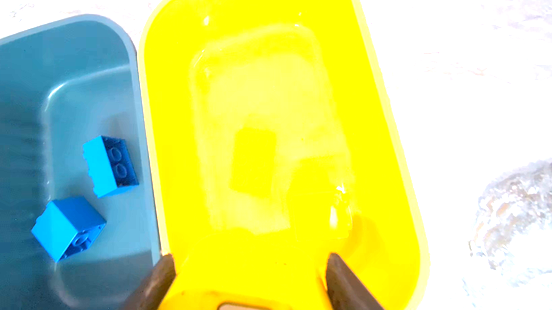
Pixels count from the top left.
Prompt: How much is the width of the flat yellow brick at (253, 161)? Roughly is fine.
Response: 3 cm.

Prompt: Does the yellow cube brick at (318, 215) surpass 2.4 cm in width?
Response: Yes.

